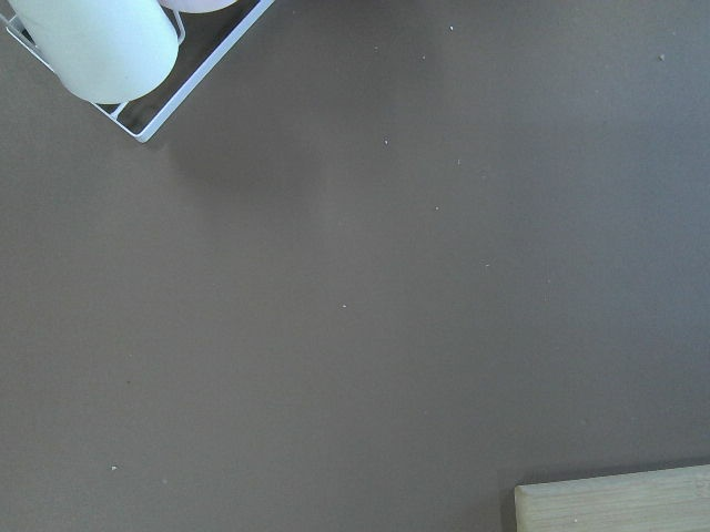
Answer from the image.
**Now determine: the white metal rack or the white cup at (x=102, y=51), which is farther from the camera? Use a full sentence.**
Of the white metal rack and the white cup at (x=102, y=51), the more remote from the camera is the white metal rack.

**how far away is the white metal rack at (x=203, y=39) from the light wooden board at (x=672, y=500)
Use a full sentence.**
In the real scene, the light wooden board at (x=672, y=500) and the white metal rack at (x=203, y=39) are separated by 0.510 m, point to point.

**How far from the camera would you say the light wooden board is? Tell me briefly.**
The depth of the light wooden board is 0.392 m.

